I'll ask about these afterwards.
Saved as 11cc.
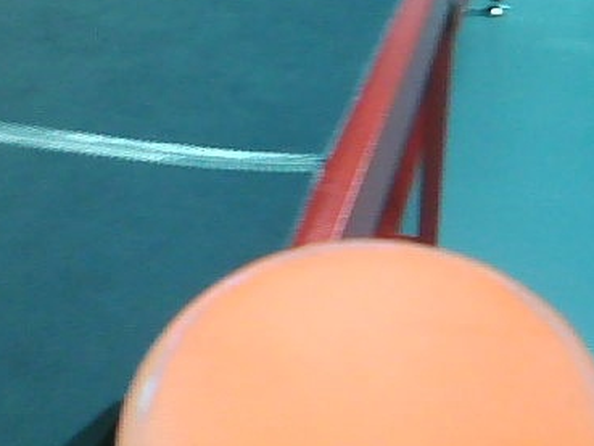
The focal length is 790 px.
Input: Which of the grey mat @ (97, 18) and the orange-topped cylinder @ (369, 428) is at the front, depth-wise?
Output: The orange-topped cylinder.
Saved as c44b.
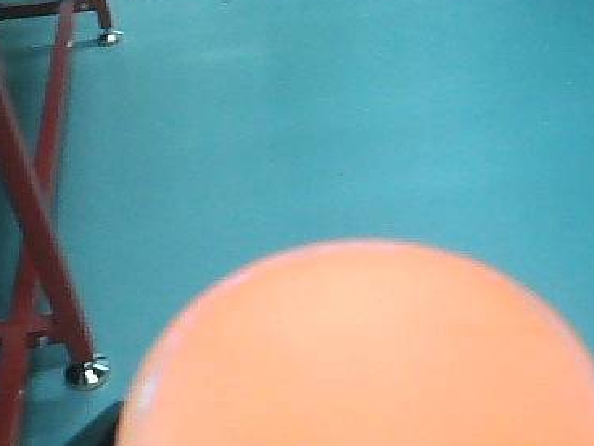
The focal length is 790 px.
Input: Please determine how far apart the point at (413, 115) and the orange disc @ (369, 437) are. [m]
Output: 2.029 metres.
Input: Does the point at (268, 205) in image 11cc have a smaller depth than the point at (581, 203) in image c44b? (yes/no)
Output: Yes.
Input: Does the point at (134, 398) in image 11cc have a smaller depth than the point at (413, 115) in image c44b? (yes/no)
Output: Yes.
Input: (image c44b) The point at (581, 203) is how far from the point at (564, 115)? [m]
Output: 0.357 metres.
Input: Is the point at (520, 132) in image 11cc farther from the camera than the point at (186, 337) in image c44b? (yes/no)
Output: Yes.
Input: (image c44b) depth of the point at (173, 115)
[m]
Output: 2.129 metres.
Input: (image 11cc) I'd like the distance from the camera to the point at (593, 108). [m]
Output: 2.127 metres.
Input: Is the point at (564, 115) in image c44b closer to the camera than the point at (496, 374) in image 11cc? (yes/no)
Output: No.
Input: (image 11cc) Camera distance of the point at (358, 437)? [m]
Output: 0.083 metres.
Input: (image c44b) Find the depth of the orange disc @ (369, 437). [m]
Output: 0.084 metres.
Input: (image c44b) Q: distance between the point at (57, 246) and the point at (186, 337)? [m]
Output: 1.242 metres.
